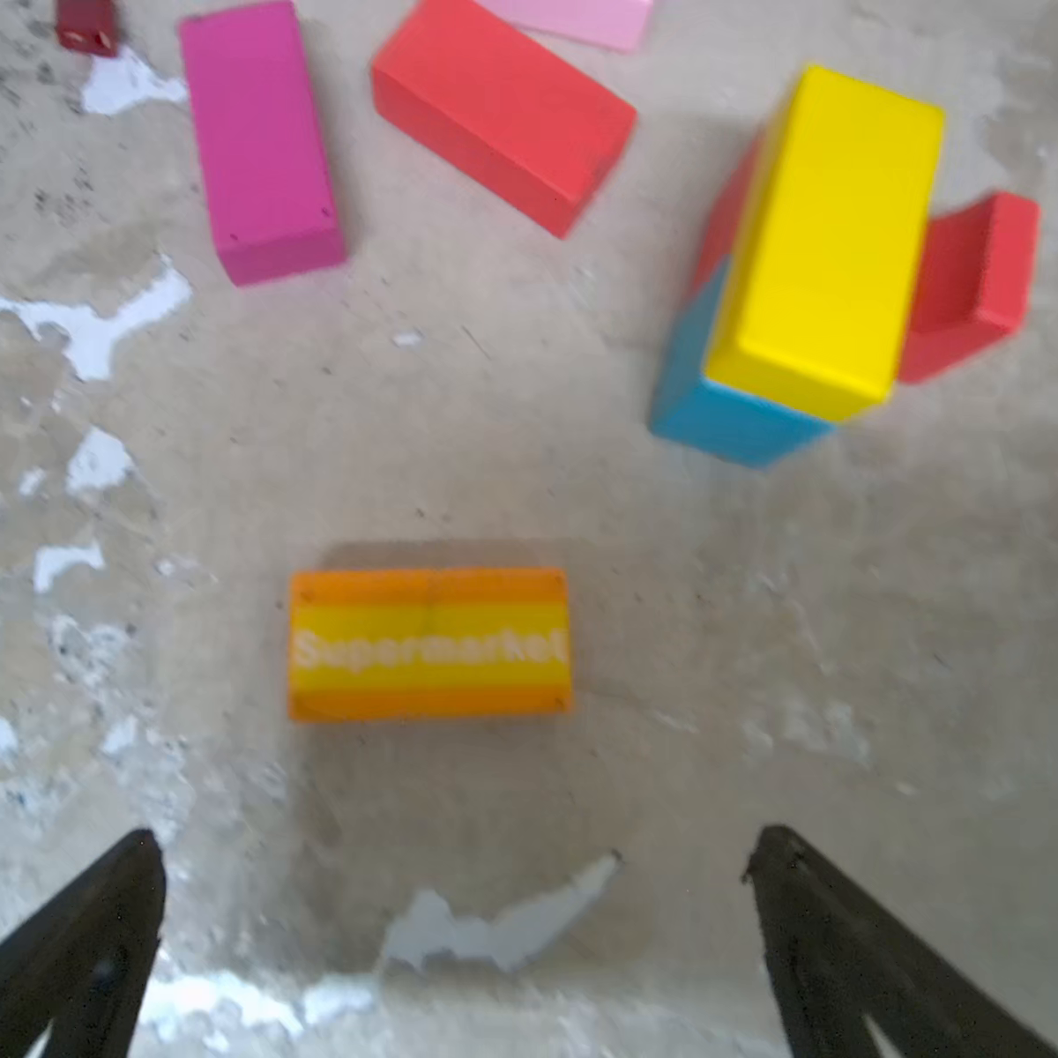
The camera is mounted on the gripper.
Q1. A curtain drawn sideways across the camera's view hides the red arch sooner than the red bar at (x=502, y=111). Was it drawn from the left or right?
A1. right

Q2. Coming at the red bar at (x=502, y=111) from the same side as the magenta bar at (x=264, y=137): is that the left or right in the camera image?
A2. left

Q3. Would the horizontal pixel coordinate of the centre be larger than that of the blue cube at (x=736, y=421)?
A3. no

Q4. If the column index for the blue cube at (x=736, y=421) were accidentally copied from the red arch, would it be too small or too large, with columns numbered left to right?
A4. too large

Q5. From the camera's view, the magenta bar at (x=264, y=137) is on which side of the yellow bar at (x=827, y=239): left or right?
A5. left

